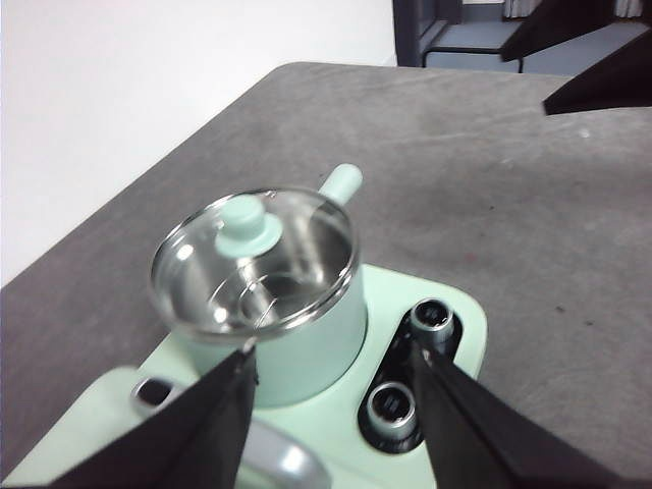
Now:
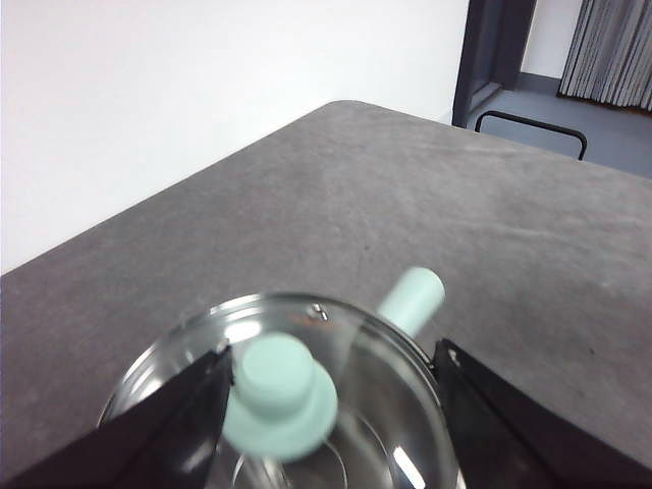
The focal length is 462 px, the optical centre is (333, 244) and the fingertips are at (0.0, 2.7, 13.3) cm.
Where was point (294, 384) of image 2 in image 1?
[252, 212]
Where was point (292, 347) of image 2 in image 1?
[251, 199]
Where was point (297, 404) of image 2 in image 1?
[256, 225]
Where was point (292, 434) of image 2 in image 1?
[257, 244]
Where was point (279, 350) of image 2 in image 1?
[243, 200]
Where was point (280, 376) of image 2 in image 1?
[244, 212]
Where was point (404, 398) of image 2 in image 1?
[331, 236]
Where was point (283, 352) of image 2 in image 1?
[245, 201]
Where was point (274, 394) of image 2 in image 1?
[242, 219]
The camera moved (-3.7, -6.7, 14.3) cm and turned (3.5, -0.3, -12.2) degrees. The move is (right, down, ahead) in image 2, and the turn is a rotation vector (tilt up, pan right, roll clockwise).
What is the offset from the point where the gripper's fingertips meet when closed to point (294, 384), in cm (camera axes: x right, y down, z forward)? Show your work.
Same point in image 1: (252, 212)
Lens distortion: small
With the camera's turn undone = (252, 212) rotated by (-3.5, 0.3, 12.2) degrees = (260, 224)
Disparity in y = 224 - 384 = -160 px
Pixels from centre = 224 - 244 = -20 px
Depth = (focal length · move down - pixels from centre · move ahead) / disparity = (462 · (-6.7) - (-20) · 14.3) / (-160) = (-3095.4 - (-286)) / (-160) = -2809.4 / (-160) = 17.6 cm
Right of the camera = (x - centre x) · depth / focal length = (294 - 333) · 17.6 / 462 = -1.5 cm
Down from the camera = (y - centre y) · depth / focal length = (384 - 244) · 17.6 / 462 = 5.3 cm
From the fingertips = (right, down, depth) - fingertips = (-1.5, 5.3, 17.6) - (0.0, 2.7, 13.3) = (-1.5, 2.6, 4.3) cm
Would closing now pinch that exact spot? no
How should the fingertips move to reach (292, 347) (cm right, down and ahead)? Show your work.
Same point in image 1: (251, 199)
Lens distortion: small
With the camera's turn undone = (251, 199) rotated by (-3.5, 0.3, 12.2) degrees = (262, 211)
Disparity in y = 211 - 347 = -136 px
Pixels from centre = 211 - 244 = -33 px
Depth = (focal length · move down - pixels from centre · move ahead) / disparity = (462 · (-6.7) - (-33) · 14.3) / (-136) = (-3095.4 - (-471.9)) / (-136) = -2623.5 / (-136) = 19.3 cm
Right of the camera = (x - centre x) · depth / focal length = (292 - 333) · 19.3 / 462 = -1.7 cm
Down from the camera = (y - centre y) · depth / focal length = (347 - 244) · 19.3 / 462 = 4.3 cm
From the fingertips = (right, down, depth) - fingertips = (-1.7, 4.3, 19.3) - (0.0, 2.7, 13.3) = (-1.7, 1.6, 6.0) cm
Would closing now pinch that exact spot? no
